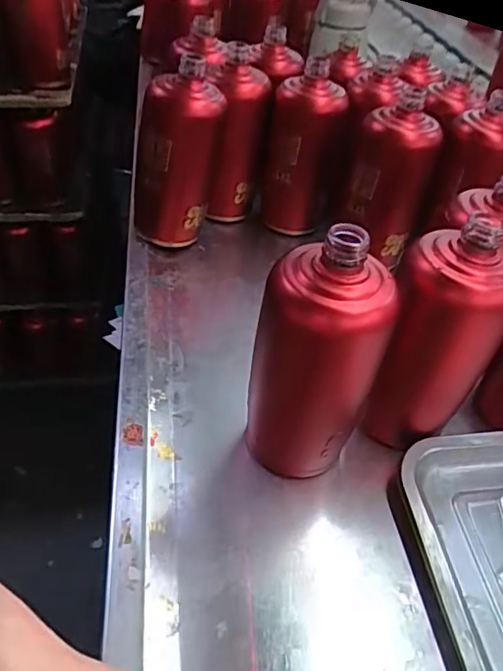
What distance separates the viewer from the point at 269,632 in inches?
12.94

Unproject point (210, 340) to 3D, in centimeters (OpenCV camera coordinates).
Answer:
(-3.9, 0.5, 51.9)

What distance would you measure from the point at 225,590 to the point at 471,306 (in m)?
0.241

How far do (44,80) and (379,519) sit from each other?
906 millimetres

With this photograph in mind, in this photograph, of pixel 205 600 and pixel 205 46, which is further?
pixel 205 46

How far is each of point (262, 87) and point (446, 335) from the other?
1.324 ft

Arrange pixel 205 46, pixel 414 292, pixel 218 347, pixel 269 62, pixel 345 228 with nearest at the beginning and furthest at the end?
pixel 345 228 < pixel 414 292 < pixel 218 347 < pixel 205 46 < pixel 269 62

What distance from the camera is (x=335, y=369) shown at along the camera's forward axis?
13.13 inches

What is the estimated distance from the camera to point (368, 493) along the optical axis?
407 mm

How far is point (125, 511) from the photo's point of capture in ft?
1.205

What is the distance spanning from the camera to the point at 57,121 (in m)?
0.898

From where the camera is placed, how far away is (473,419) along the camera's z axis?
479 mm

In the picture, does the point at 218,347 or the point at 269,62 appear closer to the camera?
the point at 218,347

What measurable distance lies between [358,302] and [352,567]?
0.598ft

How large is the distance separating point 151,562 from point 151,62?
973 mm

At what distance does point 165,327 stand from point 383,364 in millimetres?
218

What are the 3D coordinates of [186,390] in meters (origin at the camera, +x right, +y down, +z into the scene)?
(-0.056, 0.047, 0.464)

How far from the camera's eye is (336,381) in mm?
341

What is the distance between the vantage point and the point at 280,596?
13.47 inches

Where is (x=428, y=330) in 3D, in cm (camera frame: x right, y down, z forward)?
(12.1, -0.4, 36.7)

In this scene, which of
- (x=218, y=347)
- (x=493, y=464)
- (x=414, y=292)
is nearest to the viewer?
(x=414, y=292)

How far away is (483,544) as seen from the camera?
38.2 cm

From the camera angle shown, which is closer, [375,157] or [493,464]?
[493,464]
